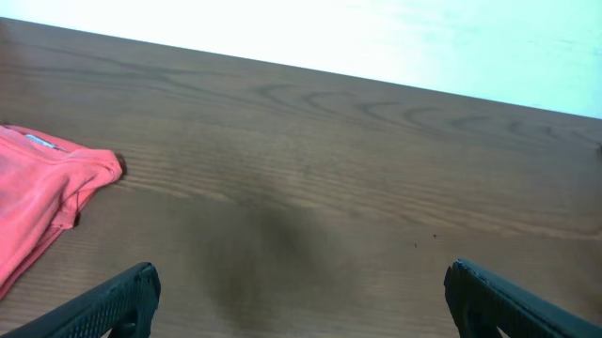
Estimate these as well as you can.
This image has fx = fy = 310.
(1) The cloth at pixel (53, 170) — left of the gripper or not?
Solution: Yes.
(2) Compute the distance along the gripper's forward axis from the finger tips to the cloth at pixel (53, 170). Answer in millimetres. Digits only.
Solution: 251
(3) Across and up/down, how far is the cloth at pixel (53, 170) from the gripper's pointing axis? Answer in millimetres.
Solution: left: 298, down: 87
